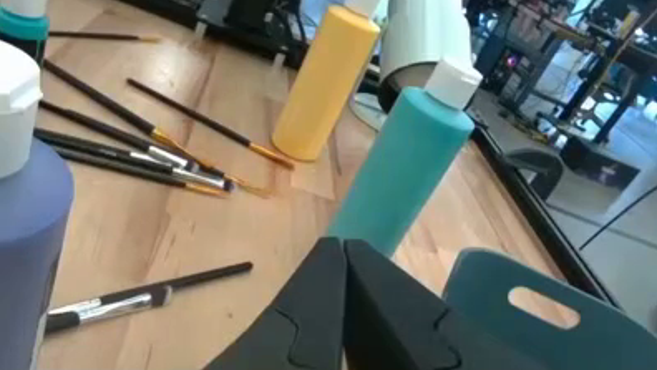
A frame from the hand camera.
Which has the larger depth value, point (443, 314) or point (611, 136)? Of point (443, 314) and point (611, 136), the one sitting further away is point (611, 136).
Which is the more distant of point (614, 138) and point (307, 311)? Comparing point (614, 138) with point (307, 311), the object at greater depth is point (614, 138).
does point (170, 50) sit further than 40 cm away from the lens yes
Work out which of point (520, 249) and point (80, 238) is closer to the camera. Weighing point (520, 249) against point (80, 238) for camera distance, the nearer is point (80, 238).
